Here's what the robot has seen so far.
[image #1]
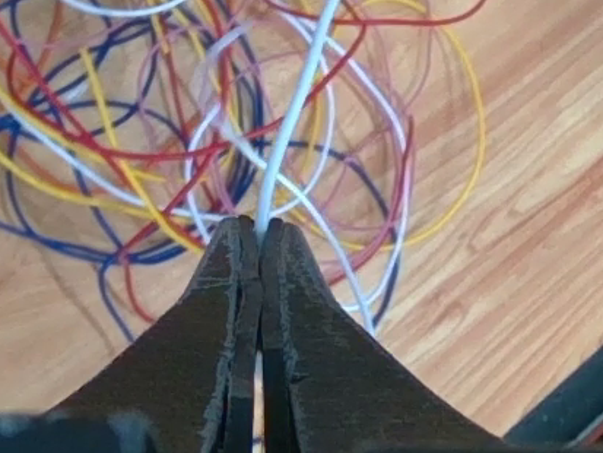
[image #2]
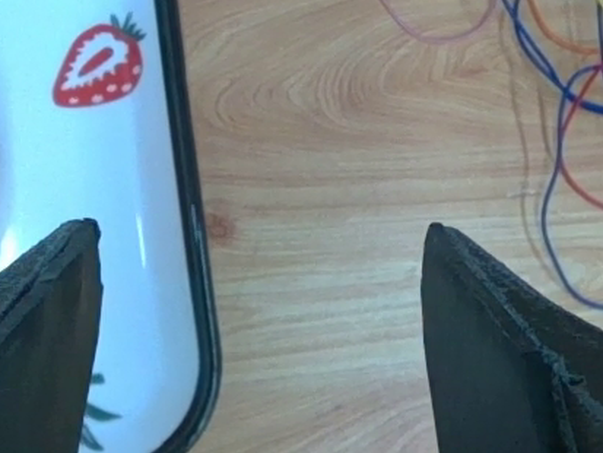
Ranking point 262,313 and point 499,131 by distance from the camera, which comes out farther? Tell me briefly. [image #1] Point 499,131 is further away.
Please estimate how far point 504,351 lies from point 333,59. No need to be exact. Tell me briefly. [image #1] My estimate is 141 mm.
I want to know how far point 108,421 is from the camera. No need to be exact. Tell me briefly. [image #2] Its depth is about 362 mm.
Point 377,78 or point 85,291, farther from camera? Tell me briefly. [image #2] Point 377,78 is more distant.
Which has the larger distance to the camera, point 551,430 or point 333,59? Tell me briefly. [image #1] Farther: point 551,430
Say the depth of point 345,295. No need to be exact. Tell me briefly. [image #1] Approximately 371 mm.
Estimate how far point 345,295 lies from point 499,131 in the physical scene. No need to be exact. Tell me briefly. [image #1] It comes to 95 mm.
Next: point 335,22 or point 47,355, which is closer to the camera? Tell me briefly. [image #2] Point 47,355 is closest.
